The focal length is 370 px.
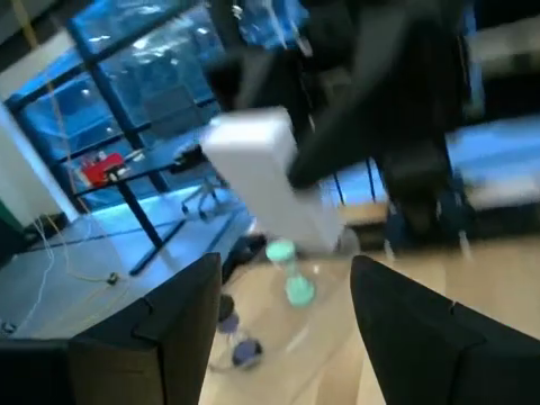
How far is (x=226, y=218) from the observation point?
3.199 meters

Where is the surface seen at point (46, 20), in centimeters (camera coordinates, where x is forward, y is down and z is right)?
(368.0, -190.5, -234.2)

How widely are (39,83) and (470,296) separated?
490.8 cm

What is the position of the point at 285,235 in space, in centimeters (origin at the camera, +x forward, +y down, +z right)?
(15.8, 1.4, 0.6)

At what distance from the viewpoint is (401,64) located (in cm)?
14.3

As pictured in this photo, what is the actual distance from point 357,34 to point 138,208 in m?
3.098

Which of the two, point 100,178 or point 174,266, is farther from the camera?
point 174,266

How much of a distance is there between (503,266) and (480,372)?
0.520 m

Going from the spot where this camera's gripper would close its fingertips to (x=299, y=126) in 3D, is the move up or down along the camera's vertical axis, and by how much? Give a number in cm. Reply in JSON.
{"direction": "up", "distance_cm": 5.9}

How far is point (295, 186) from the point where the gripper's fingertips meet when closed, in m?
0.032

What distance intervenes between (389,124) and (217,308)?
10.0 centimetres

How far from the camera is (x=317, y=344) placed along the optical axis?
0.493m

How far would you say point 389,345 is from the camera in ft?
0.271

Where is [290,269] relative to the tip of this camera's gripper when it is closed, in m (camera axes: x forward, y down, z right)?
(0.448, 0.082, 0.027)

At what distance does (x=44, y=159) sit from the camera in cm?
465.4

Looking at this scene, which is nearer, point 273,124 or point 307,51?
point 273,124

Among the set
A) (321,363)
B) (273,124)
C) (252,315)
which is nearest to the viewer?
(273,124)

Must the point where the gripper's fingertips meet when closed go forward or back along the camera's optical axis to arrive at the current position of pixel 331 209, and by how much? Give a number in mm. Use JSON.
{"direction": "forward", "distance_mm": 38}

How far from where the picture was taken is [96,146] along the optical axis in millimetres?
4373

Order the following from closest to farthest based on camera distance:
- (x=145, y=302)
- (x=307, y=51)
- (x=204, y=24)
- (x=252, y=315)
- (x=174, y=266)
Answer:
(x=145, y=302) → (x=307, y=51) → (x=252, y=315) → (x=174, y=266) → (x=204, y=24)

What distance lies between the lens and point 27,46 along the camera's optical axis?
388.6 cm

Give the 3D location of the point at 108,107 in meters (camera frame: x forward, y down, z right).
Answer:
(4.065, -1.086, -1.848)

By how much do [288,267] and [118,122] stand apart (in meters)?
4.127

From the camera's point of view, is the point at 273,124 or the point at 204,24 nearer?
the point at 273,124

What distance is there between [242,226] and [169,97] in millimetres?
1490

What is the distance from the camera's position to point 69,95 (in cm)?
408.9

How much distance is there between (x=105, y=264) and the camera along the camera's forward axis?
328.7 centimetres
